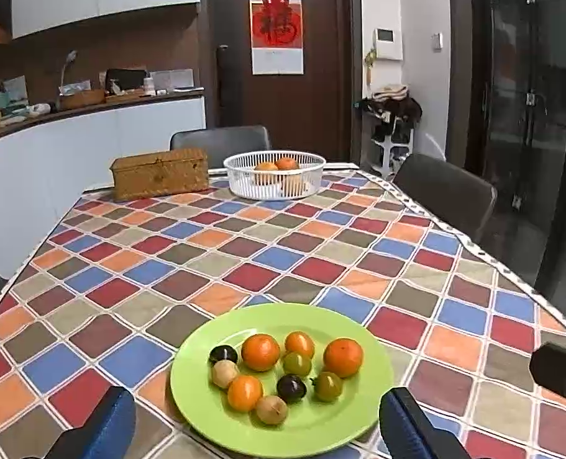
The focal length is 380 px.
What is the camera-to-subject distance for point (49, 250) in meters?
0.677

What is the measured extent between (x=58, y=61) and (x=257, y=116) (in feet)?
4.324

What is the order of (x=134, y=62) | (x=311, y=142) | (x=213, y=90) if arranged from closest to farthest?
(x=134, y=62) < (x=213, y=90) < (x=311, y=142)

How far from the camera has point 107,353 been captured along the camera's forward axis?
1.308ft

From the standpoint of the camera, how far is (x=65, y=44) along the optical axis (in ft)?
5.902

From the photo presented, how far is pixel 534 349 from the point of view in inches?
15.78

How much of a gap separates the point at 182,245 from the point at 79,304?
0.748 feet

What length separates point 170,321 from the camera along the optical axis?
461 millimetres

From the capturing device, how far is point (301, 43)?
2314mm

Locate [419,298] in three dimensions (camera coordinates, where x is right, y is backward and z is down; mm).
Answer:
(196, -514, 92)

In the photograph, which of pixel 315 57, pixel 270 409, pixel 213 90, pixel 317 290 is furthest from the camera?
pixel 315 57

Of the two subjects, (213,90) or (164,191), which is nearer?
(164,191)

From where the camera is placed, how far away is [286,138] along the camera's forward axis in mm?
2535

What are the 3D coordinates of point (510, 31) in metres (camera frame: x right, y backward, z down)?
(1.105, -1.446, -1.013)

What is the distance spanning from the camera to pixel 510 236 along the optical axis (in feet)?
5.533

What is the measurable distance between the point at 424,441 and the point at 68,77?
241.1 cm

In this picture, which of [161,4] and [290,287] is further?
[161,4]

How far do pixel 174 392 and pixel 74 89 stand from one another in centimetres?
214.3

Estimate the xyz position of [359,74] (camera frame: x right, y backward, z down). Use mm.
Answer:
(491, -2279, -1002)

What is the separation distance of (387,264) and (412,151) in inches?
73.89

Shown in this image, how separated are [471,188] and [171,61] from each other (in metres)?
1.853

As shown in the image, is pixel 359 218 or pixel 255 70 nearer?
pixel 359 218

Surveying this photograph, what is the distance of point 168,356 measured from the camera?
0.397 meters
